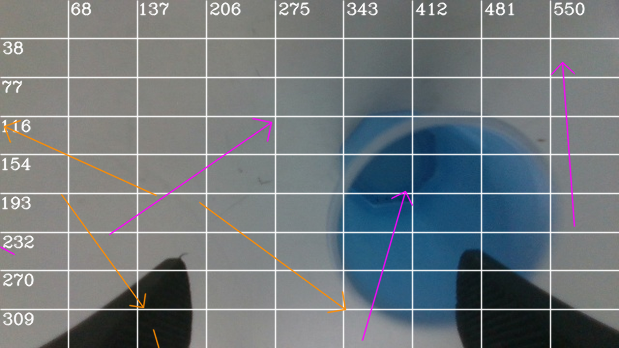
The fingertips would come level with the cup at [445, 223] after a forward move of 78 mm.
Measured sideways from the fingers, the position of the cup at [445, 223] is 58 mm to the right.
